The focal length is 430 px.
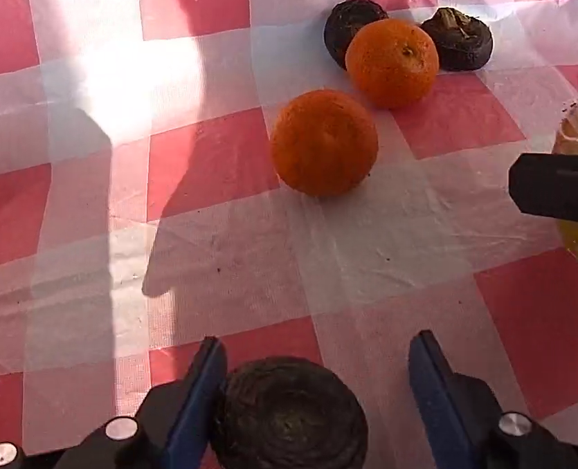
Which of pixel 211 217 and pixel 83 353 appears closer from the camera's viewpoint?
pixel 83 353

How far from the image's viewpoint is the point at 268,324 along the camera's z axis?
13.3 centimetres

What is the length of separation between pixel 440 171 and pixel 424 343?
0.263 ft

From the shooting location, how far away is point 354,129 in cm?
13.8

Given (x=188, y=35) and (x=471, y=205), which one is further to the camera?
(x=188, y=35)

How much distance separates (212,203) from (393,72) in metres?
0.090

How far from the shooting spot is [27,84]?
17.8 cm

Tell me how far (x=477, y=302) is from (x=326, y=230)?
5.8 centimetres

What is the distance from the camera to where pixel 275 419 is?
0.094m

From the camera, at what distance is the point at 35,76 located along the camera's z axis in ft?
0.580

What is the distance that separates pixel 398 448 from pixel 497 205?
9.5 centimetres

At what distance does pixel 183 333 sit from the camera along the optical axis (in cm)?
13.5

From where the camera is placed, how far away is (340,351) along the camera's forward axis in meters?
0.125

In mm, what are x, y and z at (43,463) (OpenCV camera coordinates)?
(-53, 48, 70)

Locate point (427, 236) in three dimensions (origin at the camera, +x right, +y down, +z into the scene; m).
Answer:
(0.048, 0.001, 0.143)

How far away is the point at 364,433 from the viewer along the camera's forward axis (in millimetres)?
95

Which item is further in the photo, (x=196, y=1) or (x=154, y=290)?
(x=196, y=1)
